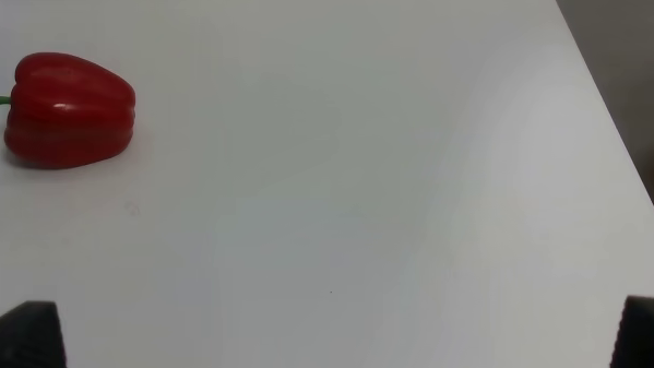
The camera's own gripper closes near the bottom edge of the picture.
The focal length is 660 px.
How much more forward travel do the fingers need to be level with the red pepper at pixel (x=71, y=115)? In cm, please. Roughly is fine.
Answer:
34 cm
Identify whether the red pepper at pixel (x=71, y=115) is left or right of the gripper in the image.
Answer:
left
